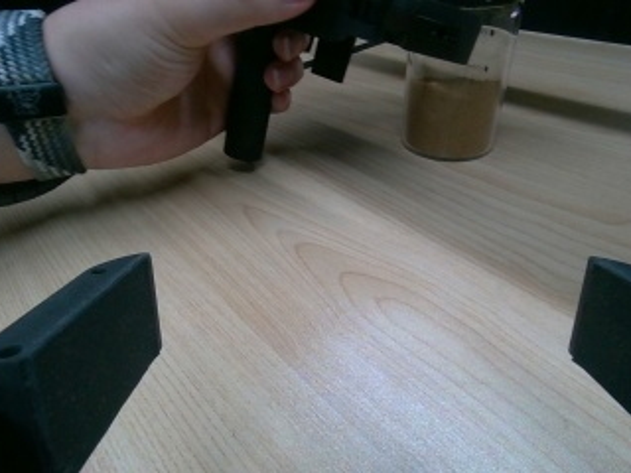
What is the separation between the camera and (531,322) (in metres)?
0.193

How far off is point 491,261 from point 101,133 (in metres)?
0.234

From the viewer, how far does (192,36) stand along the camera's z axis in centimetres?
22.9

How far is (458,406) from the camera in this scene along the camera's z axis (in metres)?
0.162

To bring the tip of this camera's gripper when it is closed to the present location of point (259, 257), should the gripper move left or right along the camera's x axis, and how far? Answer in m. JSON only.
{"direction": "left", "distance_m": 0.042}

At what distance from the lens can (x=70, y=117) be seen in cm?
24.0

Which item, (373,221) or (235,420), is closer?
(235,420)

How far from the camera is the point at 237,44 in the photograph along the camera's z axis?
28.9 centimetres

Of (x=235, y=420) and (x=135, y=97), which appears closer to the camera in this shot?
(x=235, y=420)

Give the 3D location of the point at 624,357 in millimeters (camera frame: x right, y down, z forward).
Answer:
(55, 22, 75)

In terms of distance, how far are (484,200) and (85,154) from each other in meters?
0.248

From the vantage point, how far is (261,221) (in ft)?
0.875

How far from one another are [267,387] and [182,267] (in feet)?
0.305

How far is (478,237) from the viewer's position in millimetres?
245

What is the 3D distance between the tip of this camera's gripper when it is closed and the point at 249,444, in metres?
0.088

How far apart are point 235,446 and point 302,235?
127 millimetres

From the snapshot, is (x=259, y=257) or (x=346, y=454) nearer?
(x=346, y=454)

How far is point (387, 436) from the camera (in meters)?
0.154

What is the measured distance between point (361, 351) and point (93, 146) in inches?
7.74

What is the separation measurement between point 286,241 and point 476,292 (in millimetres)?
107

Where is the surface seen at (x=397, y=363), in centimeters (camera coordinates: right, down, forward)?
(3.4, 5.3, 17.9)

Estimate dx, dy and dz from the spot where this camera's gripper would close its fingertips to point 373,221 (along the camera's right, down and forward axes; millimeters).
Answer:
(24, -15, 149)

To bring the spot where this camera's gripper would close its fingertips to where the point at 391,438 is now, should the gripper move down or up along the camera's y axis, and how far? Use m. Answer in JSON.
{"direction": "down", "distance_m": 0.066}

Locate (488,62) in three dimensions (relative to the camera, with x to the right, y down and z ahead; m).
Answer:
(0.114, -0.115, 0.279)

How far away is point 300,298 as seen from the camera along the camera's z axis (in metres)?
0.212
